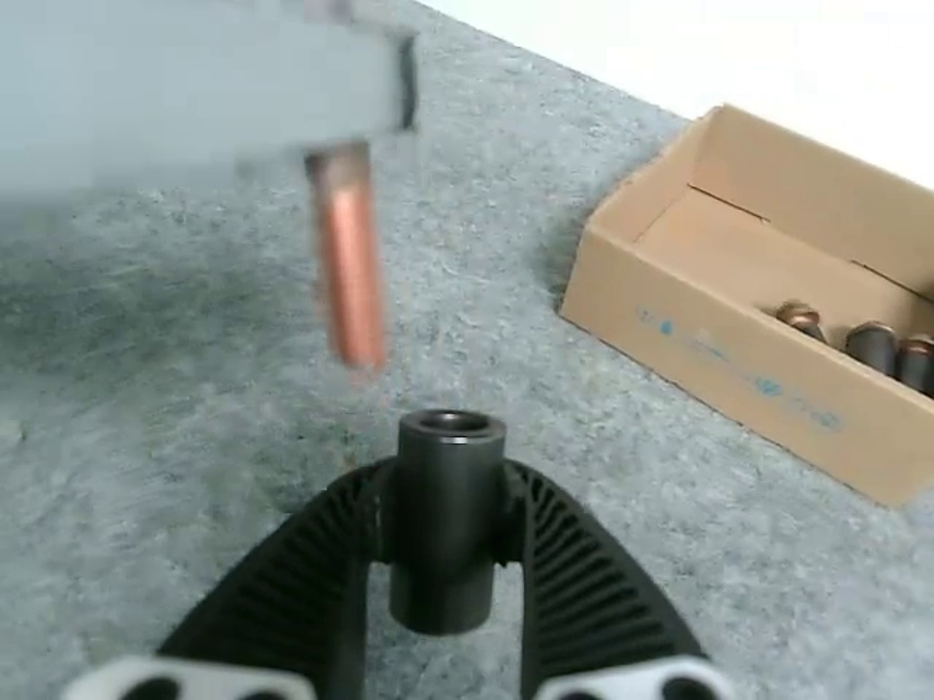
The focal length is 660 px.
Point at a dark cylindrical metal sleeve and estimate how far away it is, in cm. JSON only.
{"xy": [448, 463], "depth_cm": 11.2}
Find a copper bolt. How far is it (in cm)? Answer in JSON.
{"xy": [339, 174], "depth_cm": 8.9}
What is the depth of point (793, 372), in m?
0.239
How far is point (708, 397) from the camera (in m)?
0.270
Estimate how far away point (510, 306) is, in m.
0.296
